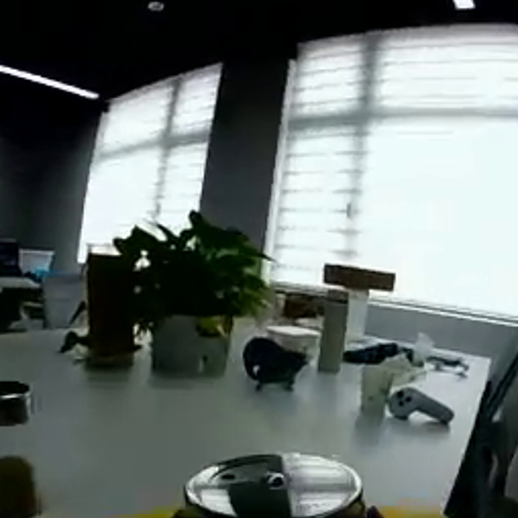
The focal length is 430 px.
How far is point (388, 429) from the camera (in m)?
0.72
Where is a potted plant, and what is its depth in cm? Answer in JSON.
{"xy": [196, 276], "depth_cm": 95.0}
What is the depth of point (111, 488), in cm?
41.3
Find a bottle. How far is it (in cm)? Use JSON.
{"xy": [3, 398], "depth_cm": 30.1}
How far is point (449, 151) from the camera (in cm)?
212.1
